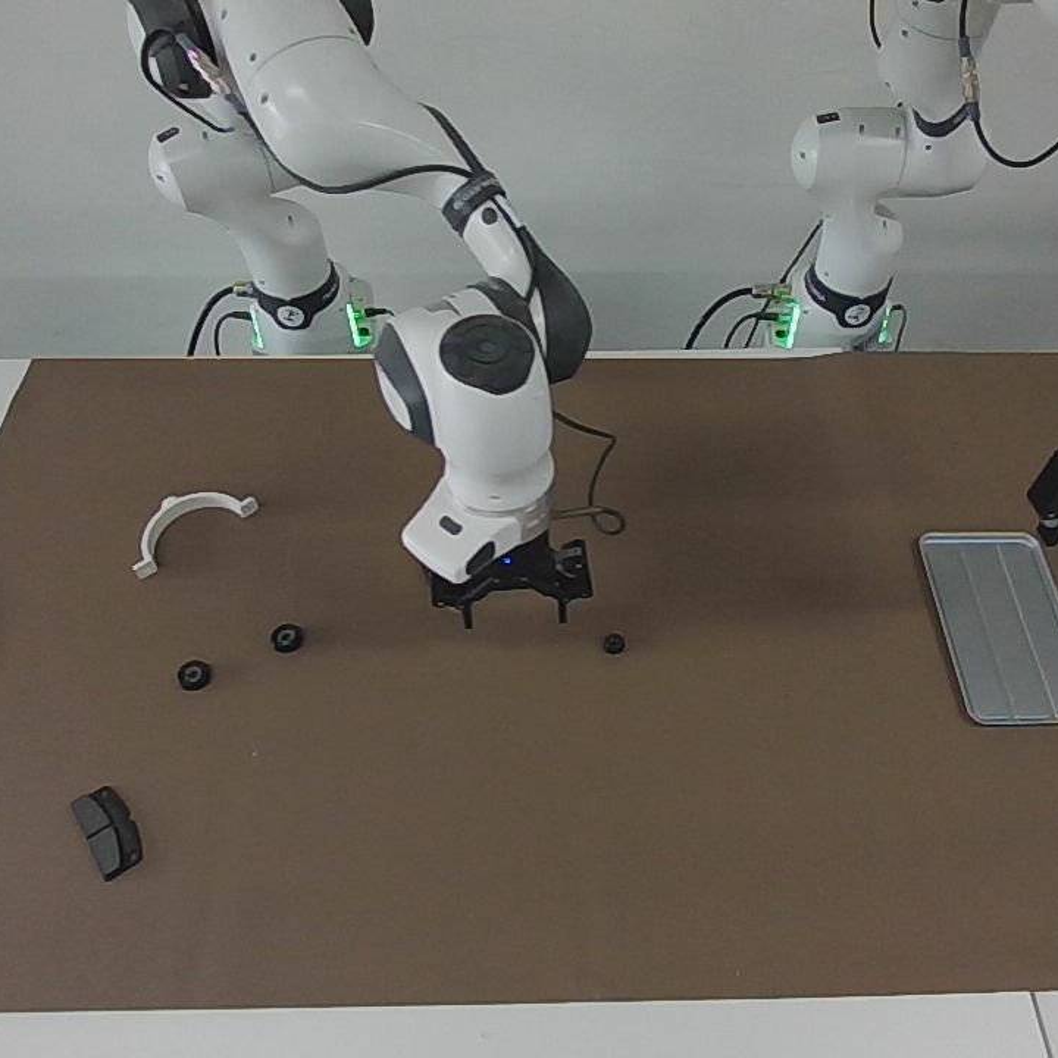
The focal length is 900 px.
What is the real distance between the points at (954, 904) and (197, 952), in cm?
68.4
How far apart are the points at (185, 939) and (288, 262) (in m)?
0.839
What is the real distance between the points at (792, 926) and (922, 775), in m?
0.207
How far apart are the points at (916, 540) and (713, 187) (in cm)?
98.2
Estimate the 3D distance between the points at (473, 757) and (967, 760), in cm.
49.9
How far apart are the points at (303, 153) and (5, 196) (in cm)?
134.3
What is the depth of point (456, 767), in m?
0.900
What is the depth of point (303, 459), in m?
1.133
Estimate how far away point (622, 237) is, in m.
1.849
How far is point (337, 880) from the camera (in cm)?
83.6
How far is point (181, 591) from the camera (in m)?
1.014
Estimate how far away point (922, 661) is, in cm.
97.5
